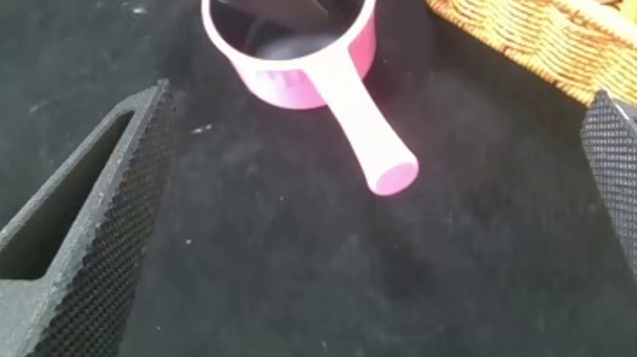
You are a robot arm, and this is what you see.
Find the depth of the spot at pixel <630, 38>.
22.1 centimeters.

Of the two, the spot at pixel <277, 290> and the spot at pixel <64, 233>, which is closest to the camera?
The spot at pixel <64, 233>.

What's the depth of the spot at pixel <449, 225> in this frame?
27.5 centimeters.

